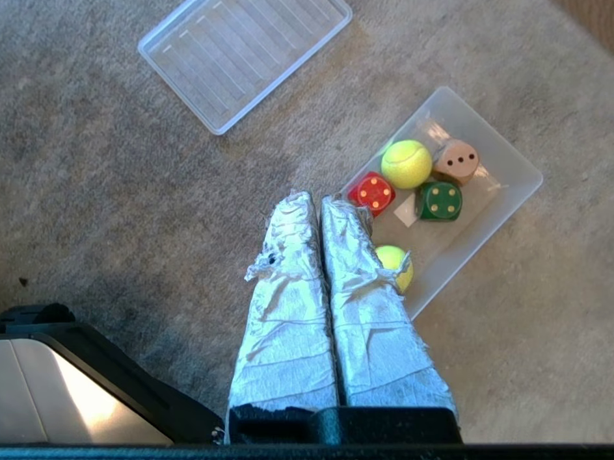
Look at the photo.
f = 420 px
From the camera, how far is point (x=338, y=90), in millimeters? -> 613mm.
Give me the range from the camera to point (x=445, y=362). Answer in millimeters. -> 603mm.
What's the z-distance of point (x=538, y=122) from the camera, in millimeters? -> 625mm.
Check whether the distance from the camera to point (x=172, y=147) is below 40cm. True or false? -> False.
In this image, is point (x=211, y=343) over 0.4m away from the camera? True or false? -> True.
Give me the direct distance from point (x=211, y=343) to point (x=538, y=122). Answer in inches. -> 22.5in.
